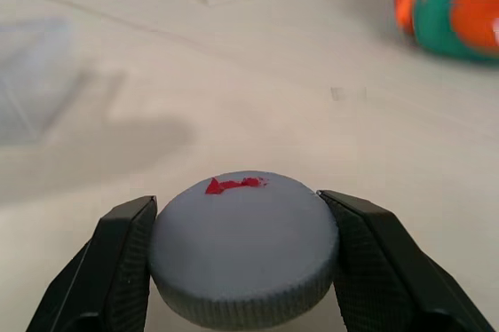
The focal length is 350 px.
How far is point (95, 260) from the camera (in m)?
0.065
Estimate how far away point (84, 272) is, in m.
0.063
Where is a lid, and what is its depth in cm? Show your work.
Pixel: (241, 246)
Endpoints: (149, 250), (337, 250)
Span in pixels = 337 - 149 = 188 px
Physical span ≈ 4.3 cm
Distance = focal length · physical span / span in pixels = 350 · 4.3 / 188 = 8.0 cm
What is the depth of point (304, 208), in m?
0.087
